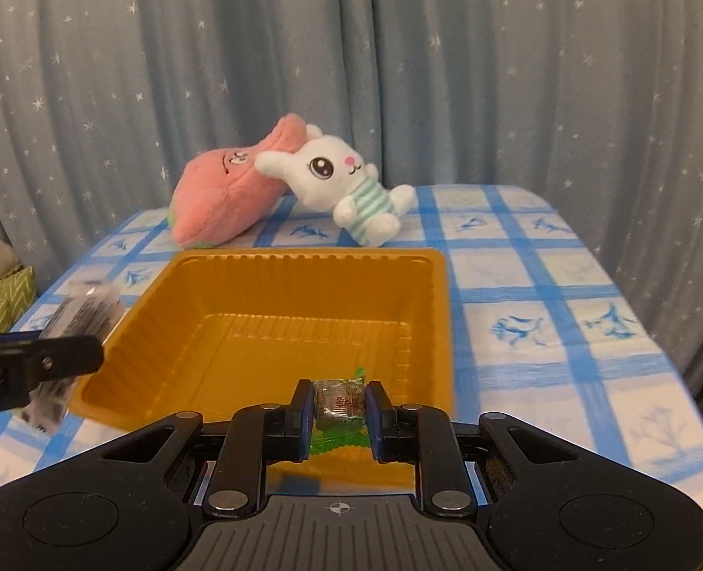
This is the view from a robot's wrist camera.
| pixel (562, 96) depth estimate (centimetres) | 57.2 |
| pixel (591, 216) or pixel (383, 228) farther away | pixel (591, 216) |
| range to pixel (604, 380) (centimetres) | 26.7 |
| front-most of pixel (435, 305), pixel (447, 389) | pixel (447, 389) |
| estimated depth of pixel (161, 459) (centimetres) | 6.4 |
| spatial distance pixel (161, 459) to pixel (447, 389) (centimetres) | 17.7 |
